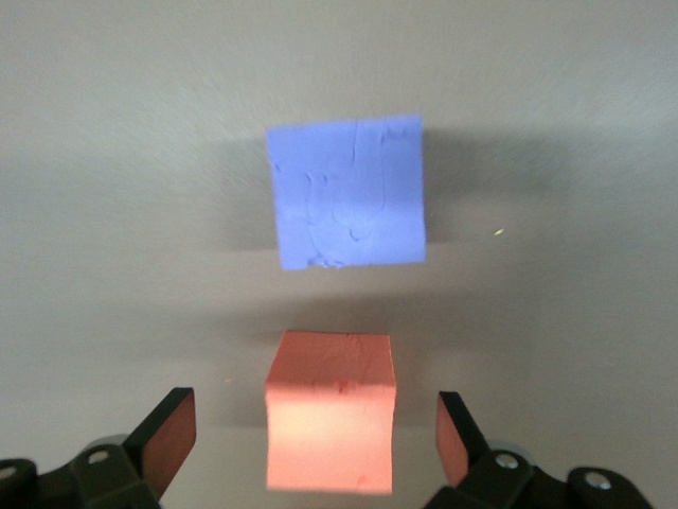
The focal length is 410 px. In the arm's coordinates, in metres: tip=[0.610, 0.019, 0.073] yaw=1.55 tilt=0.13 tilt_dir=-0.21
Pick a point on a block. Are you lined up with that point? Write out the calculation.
Block: pixel (331, 382)
Where the gripper would land: (323, 366)
Gap right in the image: about 0.004 m
Gap up in the image: about -0.004 m
Image right, in the arm's axes = (cos(yaw), sin(yaw)) = (cos(1.55), sin(1.55)) = (0.021, 1.000)
Image up, in the arm's axes = (-sin(yaw), cos(yaw)) = (-1.000, 0.021)
Move = gap right * image right + gap up * image up = 0.004 * (0.021, 1.000) + (-0.004) * (-1.000, 0.021) = (0.004, 0.004) m
Target = tip + move = (0.610, 0.019) + (0.004, 0.004) = (0.614, 0.023) m
Length of the move = sqrt(0.004^2 + 0.004^2) = 0.006 m
Lined up (within 0.02 m)? 0.006 < 0.02, so yes
